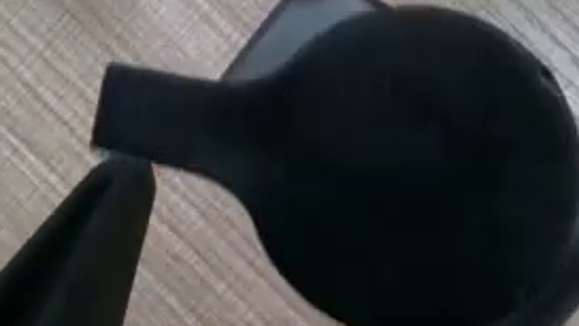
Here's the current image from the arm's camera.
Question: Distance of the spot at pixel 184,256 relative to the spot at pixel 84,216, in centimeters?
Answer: Approximately 11.2 cm.

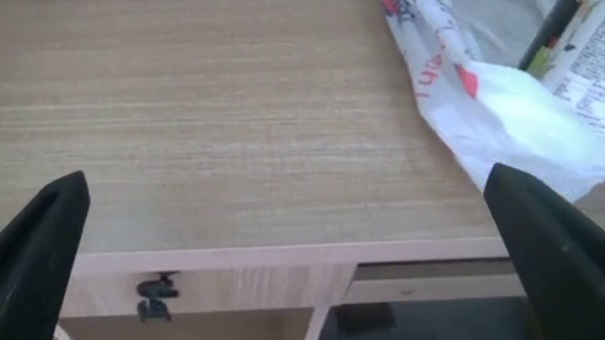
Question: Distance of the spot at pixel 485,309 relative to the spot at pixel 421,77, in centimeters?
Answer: Approximately 84.0 cm.

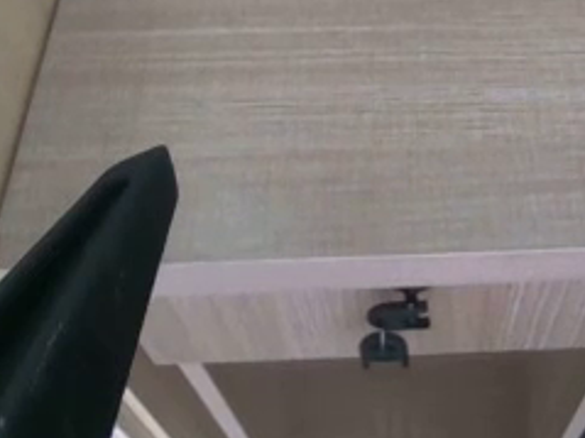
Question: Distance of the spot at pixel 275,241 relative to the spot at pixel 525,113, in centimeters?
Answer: Approximately 12.7 cm.

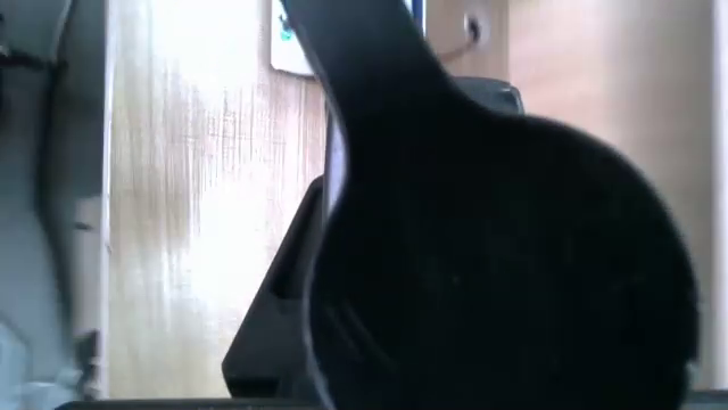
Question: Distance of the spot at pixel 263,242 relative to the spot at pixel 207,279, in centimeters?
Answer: Approximately 5.1 cm.

